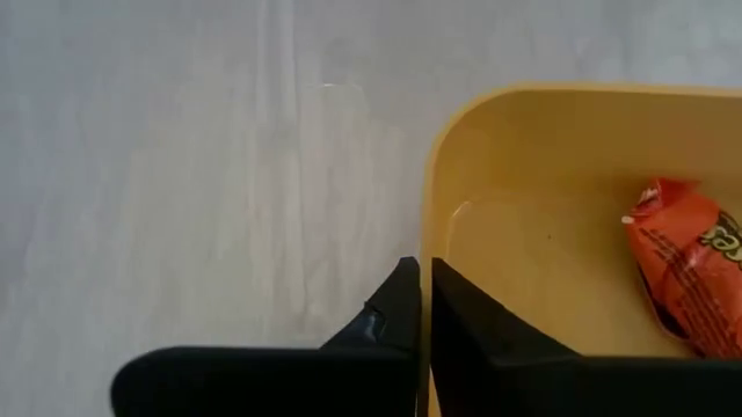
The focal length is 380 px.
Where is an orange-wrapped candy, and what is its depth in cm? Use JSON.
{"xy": [684, 233], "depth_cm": 12.1}
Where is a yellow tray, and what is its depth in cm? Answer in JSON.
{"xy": [550, 154], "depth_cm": 12.6}
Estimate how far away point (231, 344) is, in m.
0.141
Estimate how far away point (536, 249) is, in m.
0.140
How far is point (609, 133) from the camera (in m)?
0.115
